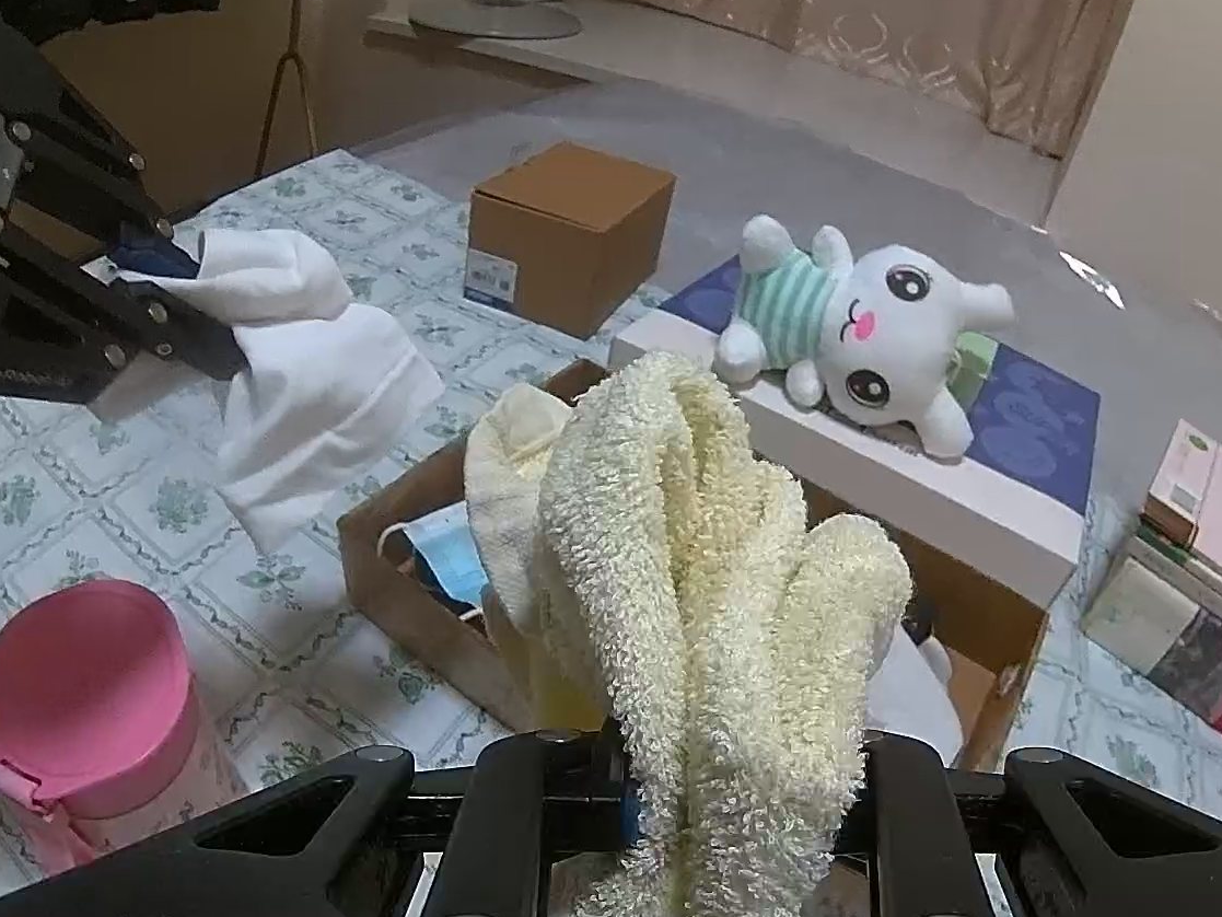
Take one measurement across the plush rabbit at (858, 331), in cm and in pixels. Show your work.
Real size ~ 11.5 cm
Opposite edges: (832, 405), (889, 245)
Size in the image = sqrt((889 - 832)**2 + (405 - 245)**2) = 170 px
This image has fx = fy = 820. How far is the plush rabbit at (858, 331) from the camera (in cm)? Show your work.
Distance from the camera = focal length * real size / size in the image = 820 * 11.5 / 170 = 55.5 cm
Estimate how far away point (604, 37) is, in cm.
160.4
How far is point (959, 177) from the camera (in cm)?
132.2
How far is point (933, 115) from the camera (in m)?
1.674
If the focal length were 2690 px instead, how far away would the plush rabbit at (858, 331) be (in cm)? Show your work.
Distance from the camera = focal length * real size / size in the image = 2690 * 11.5 / 170 = 182.0 cm
